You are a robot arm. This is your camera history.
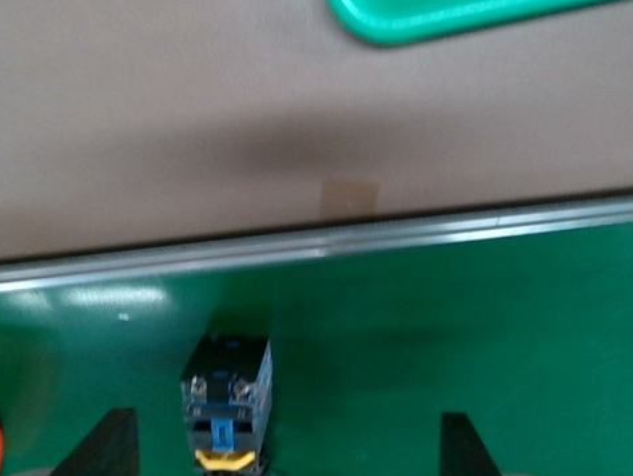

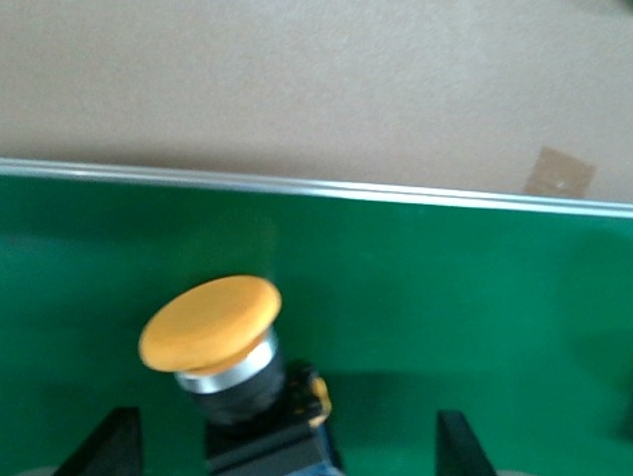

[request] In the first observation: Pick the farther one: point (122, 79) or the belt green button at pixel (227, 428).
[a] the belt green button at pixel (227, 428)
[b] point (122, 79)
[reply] [b]
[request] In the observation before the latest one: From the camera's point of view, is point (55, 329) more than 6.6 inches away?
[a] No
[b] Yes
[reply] [b]
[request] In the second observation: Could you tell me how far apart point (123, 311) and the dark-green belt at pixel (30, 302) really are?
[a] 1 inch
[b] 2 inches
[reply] [a]
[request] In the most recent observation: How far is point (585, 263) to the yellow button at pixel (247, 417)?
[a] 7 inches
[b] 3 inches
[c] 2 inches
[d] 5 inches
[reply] [d]
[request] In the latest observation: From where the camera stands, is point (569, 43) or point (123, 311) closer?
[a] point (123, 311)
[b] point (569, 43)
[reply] [a]
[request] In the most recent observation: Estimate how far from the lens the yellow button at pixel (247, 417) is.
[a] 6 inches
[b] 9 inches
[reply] [a]
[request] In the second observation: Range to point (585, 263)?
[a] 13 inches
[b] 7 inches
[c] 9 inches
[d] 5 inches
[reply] [b]
